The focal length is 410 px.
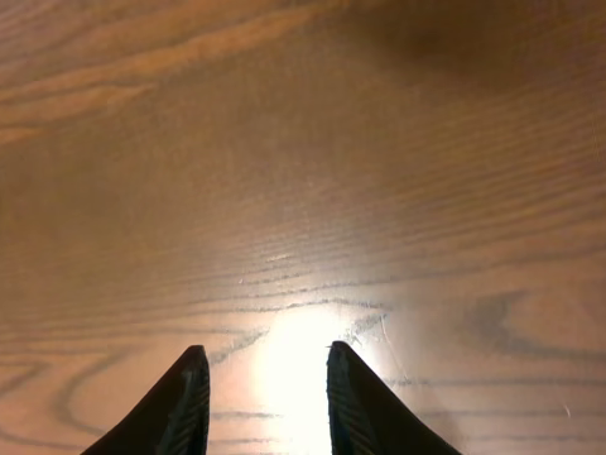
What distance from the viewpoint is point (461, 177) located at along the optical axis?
0.804 feet

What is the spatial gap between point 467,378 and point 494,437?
41 mm

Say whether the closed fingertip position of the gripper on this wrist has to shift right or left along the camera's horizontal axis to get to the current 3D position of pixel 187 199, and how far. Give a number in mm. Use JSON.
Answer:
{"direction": "left", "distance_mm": 71}

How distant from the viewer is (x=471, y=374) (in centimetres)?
26.1

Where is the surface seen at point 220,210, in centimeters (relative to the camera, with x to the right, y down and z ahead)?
(-5.6, -1.1, 27.3)

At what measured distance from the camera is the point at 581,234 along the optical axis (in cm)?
23.9

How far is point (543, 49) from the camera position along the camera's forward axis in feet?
0.749

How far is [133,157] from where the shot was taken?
27.9 cm

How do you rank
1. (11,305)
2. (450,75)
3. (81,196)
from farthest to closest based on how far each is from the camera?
(11,305)
(81,196)
(450,75)

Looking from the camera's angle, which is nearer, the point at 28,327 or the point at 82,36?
the point at 82,36

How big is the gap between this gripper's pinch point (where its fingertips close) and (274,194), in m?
0.180

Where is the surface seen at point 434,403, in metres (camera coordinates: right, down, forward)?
(0.083, 0.112, 0.268)

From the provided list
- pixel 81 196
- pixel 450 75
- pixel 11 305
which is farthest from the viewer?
pixel 11 305

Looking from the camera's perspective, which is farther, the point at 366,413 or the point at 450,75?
the point at 450,75

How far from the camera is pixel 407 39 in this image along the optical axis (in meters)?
0.239

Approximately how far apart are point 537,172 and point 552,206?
0.021 metres

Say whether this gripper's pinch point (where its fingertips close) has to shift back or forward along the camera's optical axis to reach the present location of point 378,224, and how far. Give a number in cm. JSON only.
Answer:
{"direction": "forward", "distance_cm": 16.3}

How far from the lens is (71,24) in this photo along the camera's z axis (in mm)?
272

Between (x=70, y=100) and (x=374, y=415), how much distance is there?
30.7 cm

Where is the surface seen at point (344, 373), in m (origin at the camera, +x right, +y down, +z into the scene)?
(0.007, 0.027, 0.078)

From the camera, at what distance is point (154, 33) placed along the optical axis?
0.862ft

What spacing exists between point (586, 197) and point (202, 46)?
0.242 meters

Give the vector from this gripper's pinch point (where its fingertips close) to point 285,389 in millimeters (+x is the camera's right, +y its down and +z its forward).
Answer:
(-3, 78, 190)

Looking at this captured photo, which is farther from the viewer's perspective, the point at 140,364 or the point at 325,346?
the point at 140,364

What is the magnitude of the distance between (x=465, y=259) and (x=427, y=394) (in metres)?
0.090

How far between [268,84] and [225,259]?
11.8 cm

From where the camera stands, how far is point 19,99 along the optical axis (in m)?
0.288
